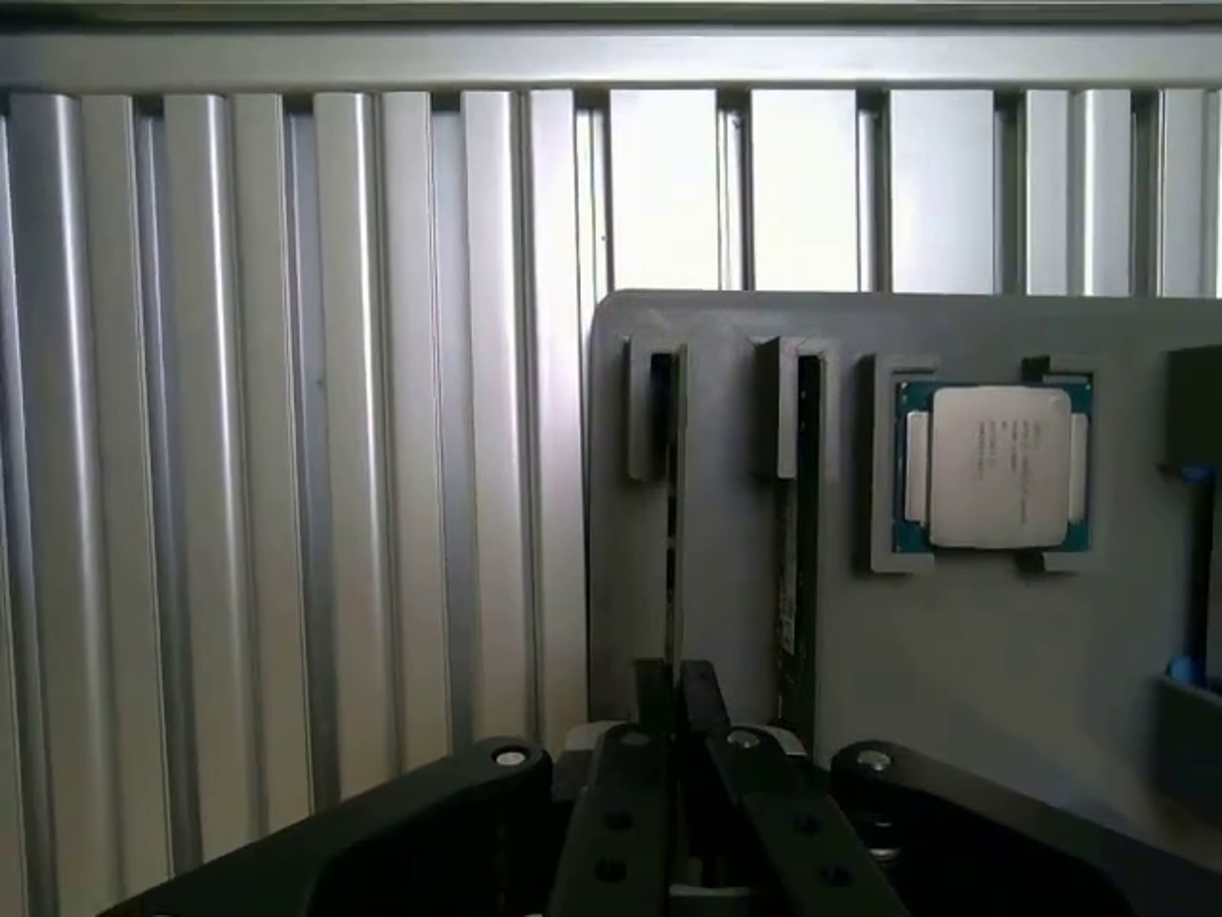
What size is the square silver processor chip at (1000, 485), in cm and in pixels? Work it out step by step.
Real size: about 4.2 cm
Opposite edges: (1000, 386), (1000, 549)
Apparent size = 549 - 386 = 163 px
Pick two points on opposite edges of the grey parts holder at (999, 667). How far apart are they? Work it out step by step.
Real size: about 16.9 cm
Opposite edges: (591, 572), (1186, 580)
Apparent size = sqrt((1186 - 591)^2 + (580 - 572)^2) = 595 px
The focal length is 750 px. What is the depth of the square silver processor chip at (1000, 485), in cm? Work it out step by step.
Distance from the camera = focal length * real size / apparent size = 750 * 4.2 / 163 = 19.3 cm
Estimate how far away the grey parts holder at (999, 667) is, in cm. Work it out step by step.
Distance from the camera = focal length * real size / apparent size = 750 * 16.9 / 595 = 21.3 cm
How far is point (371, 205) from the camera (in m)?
0.208
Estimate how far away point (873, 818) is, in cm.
9.7
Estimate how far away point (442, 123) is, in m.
0.210
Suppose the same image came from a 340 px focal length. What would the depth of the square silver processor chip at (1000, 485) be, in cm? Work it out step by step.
Distance from the camera = focal length * real size / apparent size = 340 * 4.2 / 163 = 8.8 cm
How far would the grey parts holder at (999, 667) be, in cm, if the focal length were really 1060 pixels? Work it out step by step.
Distance from the camera = focal length * real size / apparent size = 1060 * 16.9 / 595 = 30.1 cm
